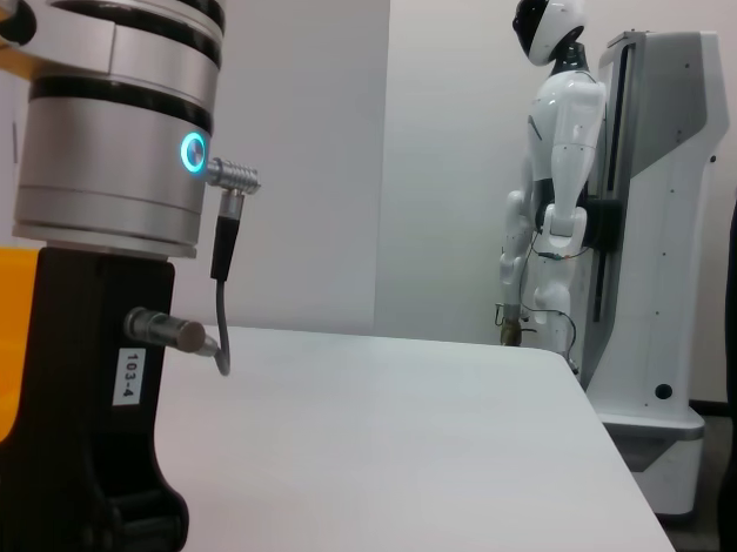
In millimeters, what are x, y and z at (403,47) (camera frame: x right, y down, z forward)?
(119, -772, 2429)

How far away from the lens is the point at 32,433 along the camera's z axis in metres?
0.244

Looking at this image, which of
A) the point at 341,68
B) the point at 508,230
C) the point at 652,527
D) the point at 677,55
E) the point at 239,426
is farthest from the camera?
the point at 508,230

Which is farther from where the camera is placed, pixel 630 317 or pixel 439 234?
pixel 439 234

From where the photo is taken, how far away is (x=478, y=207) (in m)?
2.492

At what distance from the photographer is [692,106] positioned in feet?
6.032

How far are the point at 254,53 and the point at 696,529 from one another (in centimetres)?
176.4

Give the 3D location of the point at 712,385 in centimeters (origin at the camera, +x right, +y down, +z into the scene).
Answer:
(116.2, 37.2, 245.6)

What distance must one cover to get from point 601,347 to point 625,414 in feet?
0.656

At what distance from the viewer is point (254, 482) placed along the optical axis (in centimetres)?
42.0

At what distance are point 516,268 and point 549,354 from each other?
164.5 cm

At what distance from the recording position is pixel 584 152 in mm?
1784

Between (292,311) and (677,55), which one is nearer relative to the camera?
(292,311)

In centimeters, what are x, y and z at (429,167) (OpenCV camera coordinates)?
(21.2, -37.8, 248.6)

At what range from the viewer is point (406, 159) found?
2488mm

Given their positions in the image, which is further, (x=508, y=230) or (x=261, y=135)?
(x=508, y=230)

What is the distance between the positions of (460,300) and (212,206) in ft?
6.042

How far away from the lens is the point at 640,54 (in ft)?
6.085

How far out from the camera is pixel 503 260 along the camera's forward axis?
2.378m

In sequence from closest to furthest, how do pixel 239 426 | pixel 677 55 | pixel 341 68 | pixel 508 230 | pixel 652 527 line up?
pixel 652 527, pixel 239 426, pixel 341 68, pixel 677 55, pixel 508 230

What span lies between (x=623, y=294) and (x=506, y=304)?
519 mm

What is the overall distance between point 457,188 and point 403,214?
20.7 cm

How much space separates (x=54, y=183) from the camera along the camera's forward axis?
23.5 cm
